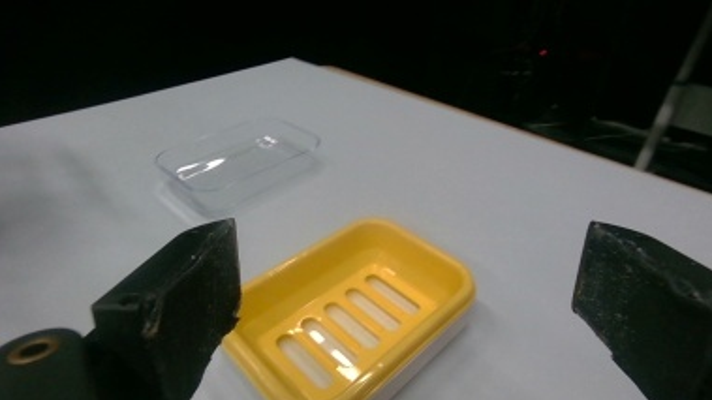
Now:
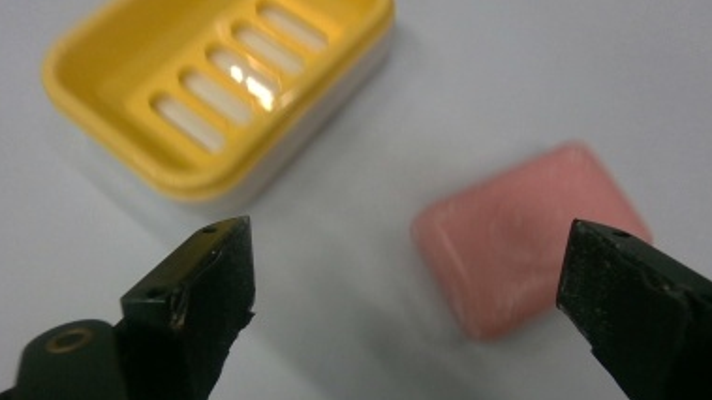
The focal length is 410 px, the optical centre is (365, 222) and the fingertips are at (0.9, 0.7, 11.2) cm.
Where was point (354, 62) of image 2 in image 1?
[445, 329]
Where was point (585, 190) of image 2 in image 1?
out of view
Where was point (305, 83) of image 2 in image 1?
[403, 341]
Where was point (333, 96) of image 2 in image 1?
[425, 353]
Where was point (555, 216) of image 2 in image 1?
out of view
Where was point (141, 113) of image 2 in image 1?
[269, 350]
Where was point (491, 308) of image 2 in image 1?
out of view
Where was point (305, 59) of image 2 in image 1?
[402, 322]
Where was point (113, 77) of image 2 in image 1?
[255, 320]
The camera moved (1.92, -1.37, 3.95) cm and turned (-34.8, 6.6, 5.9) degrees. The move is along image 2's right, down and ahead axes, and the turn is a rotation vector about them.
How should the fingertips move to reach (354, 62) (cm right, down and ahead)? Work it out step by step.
Match in image 1: (445, 329)
Lens distortion: small
Corrected for the turn = (445, 329) rotated by (34.8, -6.6, -5.9) degrees = (395, 65)
Shift in x = 395 − 354 = 41 px
Pixels from centre = 395 − 365 = 30 px
Depth = (focal length × move right − pixels from centre × move ahead) / shift = (410 × 1.92 − 30 × 3.95) / 41 = (787.2 − 118.5) / 41 = 668.7 / 41 = 16.3 cm
Right of the camera = (x − centre x) × depth / focal length = (354 − 365) × 16.3 / 410 = -0.4 cm
Down from the camera = (y − centre y) × depth / focal length = (62 − 222) × 16.3 / 410 = -6.4 cm
From the fingertips = (right, down, depth) − fingertips = (-0.4, -6.4, 16.3) − (0.9, 0.7, 11.2) = (-1.3, -7.1, 5.1) cm
Would the fingertips close on that exact spot? no
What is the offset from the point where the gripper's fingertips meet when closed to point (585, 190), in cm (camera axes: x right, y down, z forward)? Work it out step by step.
Match in image 1: out of view, so can't triangulate
Depth by eye ≈ 15.3 cm
Right of the camera = (x − centre x) × depth / focal length = (585 − 365) × 15.3 / 410 = 8.2 cm
Down from the camera = (y − centre y) × depth / focal length = (190 − 222) × 15.3 / 410 = -1.2 cm
From the fingertips = (right, down, depth) − fingertips = (8.2, -1.2, 15.3) − (0.9, 0.7, 11.2) = (7.3, -1.9, 4.1) cm
Would the fingertips close on that exact spot? no
